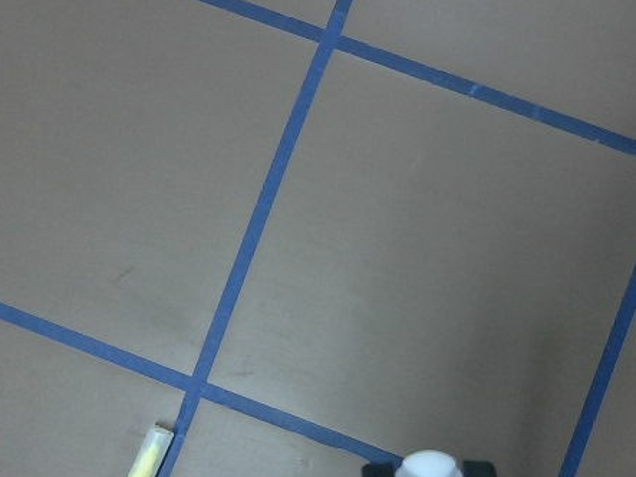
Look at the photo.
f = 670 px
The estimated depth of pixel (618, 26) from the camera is 42.0 centimetres.
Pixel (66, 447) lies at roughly 43.4 centimetres from the camera.
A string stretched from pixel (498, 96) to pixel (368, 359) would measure 18.8 centimetres.
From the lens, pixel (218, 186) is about 43.8 centimetres away.
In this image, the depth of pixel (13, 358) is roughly 44.2 centimetres.
